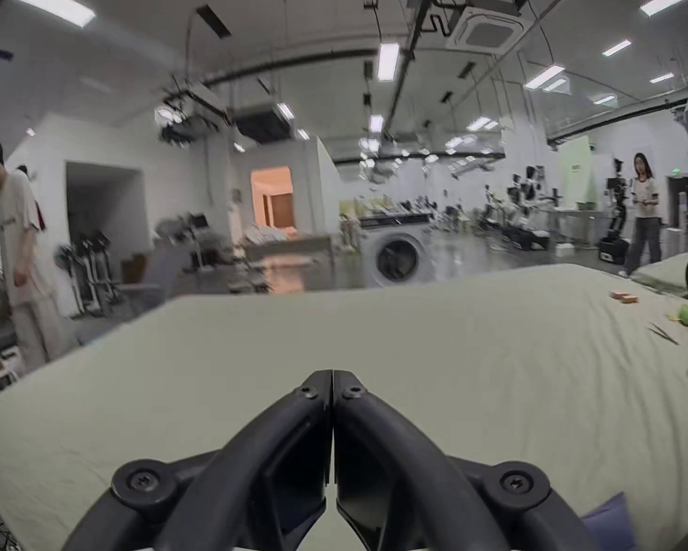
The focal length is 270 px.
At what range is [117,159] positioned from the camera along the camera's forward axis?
3424 mm

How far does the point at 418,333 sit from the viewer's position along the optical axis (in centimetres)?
65.5

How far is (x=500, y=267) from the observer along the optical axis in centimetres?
347.7

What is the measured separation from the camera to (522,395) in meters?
0.359

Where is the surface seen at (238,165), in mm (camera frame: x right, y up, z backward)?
(-2970, 3071, -6696)

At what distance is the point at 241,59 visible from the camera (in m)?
4.740

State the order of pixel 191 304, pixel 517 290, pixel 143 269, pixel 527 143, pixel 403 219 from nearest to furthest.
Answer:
1. pixel 517 290
2. pixel 191 304
3. pixel 403 219
4. pixel 143 269
5. pixel 527 143

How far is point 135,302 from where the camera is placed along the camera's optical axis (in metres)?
1.024

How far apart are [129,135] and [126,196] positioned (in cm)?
131.3

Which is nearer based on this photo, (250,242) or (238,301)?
(238,301)

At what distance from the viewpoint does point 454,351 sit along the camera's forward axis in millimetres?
541

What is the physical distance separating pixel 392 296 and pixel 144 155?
5930 mm

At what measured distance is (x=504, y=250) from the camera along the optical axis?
4.644 m

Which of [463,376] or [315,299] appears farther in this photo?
[315,299]

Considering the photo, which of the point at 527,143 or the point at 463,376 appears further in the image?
the point at 527,143

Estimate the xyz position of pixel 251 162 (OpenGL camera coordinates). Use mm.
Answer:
(-2570, 3147, -6685)

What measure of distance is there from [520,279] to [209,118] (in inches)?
285.03

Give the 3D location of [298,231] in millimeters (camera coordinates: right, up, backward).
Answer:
(-1226, 1192, -7065)

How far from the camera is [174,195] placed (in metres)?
5.163

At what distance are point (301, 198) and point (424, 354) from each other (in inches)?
268.04

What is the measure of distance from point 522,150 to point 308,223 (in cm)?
618.7

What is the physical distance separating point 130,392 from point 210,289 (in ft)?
12.880

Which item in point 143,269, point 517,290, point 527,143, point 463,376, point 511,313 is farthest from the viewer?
point 527,143
